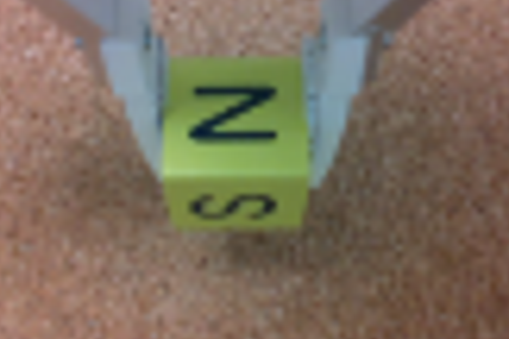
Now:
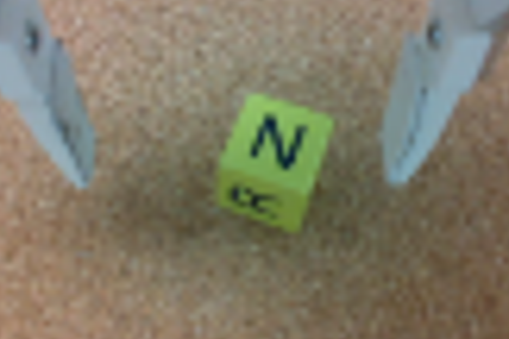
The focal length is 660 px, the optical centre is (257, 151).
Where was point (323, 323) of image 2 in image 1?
[302, 325]
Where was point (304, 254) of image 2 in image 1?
[282, 245]
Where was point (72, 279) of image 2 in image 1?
[8, 274]
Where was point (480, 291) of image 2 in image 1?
[490, 289]
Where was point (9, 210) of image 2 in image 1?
out of view
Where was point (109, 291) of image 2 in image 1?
[51, 289]
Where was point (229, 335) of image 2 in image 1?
out of view
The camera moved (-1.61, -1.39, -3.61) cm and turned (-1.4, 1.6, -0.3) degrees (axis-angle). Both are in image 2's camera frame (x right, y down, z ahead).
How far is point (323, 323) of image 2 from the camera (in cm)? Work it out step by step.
Match in image 1: (302, 325)
Lens distortion: small
Without the rotation = (302, 325) rotated by (1.4, -1.6, 0.3) degrees = (282, 308)
Shift in x = 282 − 323 = -41 px
Pixels from centre = 282 − 257 = 25 px
Depth = (focal length × move right − pixels from centre × move ahead) ÷ shift = (660 × (-1.61) − 25 × (-3.61)) ÷ (-41) = (-1062.6 − (-90.25)) ÷ (-41) = -972.35 ÷ (-41) = 23.7 cm
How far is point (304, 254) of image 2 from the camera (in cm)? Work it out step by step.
Match in image 1: (282, 245)
Lens distortion: small
Without the rotation = (282, 245) rotated by (1.4, -1.6, 0.3) degrees = (263, 229)
Shift in x = 263 − 304 = -41 px
Pixels from centre = 263 − 257 = 6 px
Depth = (focal length × move right − pixels from centre × move ahead) ÷ shift = (660 × (-1.61) − 6 × (-3.61)) ÷ (-41) = (-1062.6 − (-21.66)) ÷ (-41) = -1040.94 ÷ (-41) = 25.4 cm
